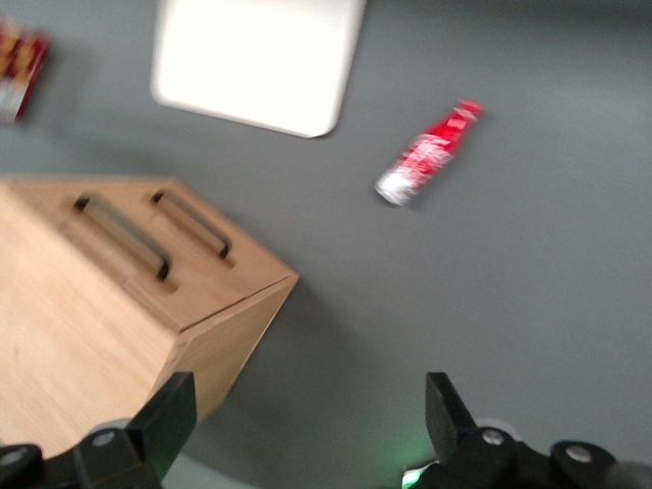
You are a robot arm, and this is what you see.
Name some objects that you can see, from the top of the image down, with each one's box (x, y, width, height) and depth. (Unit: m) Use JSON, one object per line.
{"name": "white tray", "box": [151, 0, 214, 138], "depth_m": 0.694}
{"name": "red and white bottle", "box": [375, 100, 109, 106], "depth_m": 0.598}
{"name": "wooden drawer box", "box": [0, 177, 297, 279], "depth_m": 0.460}

